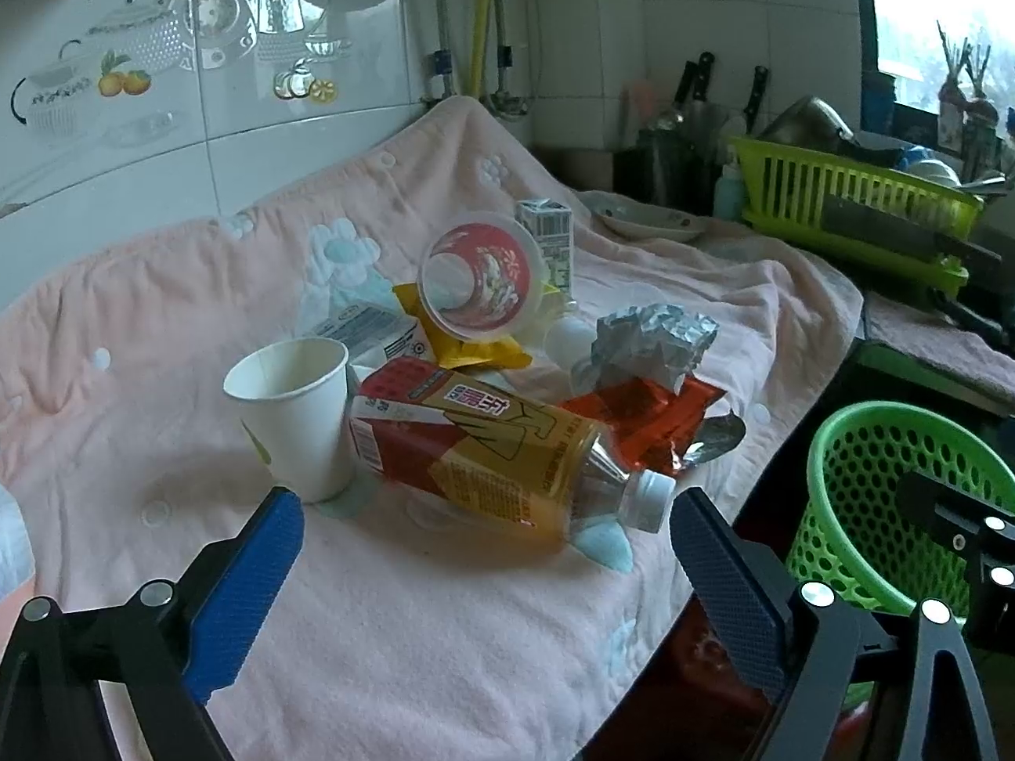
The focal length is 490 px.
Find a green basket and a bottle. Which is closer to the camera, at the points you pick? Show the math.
Green basket: pixel (785, 180), depth ~ 57.0 cm
Bottle: pixel (546, 470), depth ~ 21.9 cm
Depths: 21.9 < 57.0
Closer to the camera: bottle
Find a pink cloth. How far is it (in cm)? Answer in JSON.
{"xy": [424, 675], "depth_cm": 17.6}
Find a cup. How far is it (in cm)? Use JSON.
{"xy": [294, 402], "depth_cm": 23.2}
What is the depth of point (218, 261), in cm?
46.8
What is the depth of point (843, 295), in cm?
45.8
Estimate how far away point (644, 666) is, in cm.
25.2
